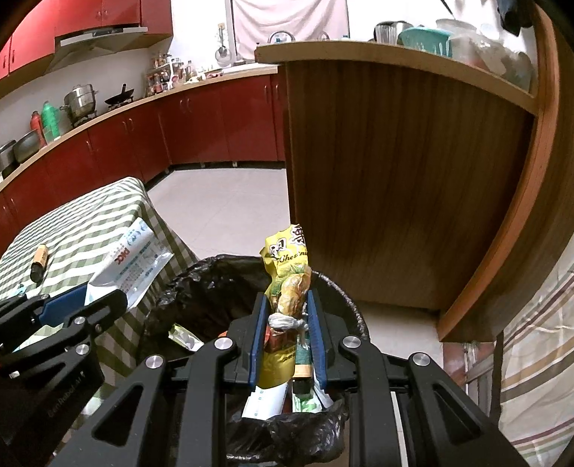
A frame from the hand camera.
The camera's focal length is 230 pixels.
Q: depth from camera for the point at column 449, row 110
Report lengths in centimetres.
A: 30.1 cm or so.
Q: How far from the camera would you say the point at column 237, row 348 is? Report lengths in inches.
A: Its depth is about 2.9 in.
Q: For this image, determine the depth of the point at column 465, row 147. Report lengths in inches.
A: Estimated at 13.0 in.
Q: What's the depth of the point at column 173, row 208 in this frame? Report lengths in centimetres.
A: I'd say 141.9 cm.
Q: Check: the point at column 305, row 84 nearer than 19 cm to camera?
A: no
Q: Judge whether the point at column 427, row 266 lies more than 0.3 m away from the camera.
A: yes
